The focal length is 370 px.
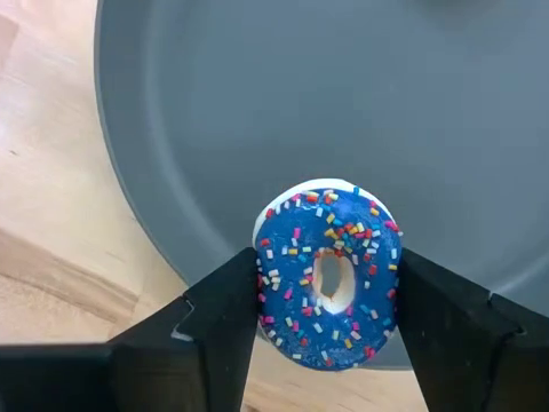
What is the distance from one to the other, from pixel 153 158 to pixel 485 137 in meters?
0.121

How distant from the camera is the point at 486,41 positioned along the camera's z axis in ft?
0.417

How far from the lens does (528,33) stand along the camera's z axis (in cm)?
12.5

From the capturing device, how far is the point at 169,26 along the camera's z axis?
0.433ft

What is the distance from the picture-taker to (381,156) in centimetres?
13.6

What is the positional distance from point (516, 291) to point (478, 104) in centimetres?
7.1

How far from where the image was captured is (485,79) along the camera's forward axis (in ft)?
0.424

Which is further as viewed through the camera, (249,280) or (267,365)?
(267,365)

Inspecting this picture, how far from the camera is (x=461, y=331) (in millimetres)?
67

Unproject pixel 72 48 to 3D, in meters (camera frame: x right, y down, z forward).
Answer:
(-0.075, -0.059, 0.142)

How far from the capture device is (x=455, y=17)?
0.416 feet

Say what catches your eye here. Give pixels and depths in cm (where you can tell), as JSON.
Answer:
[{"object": "grey plate", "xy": [482, 136], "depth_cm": 13.2}, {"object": "blue donut", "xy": [328, 280]}]

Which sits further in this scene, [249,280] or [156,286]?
[156,286]

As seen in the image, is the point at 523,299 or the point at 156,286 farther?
the point at 156,286

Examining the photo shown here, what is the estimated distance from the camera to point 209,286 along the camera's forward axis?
0.079 metres

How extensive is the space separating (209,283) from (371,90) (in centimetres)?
9.2

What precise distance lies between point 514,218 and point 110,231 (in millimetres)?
156

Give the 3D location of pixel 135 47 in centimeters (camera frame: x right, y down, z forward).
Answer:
(-4.7, -5.4, 12.8)
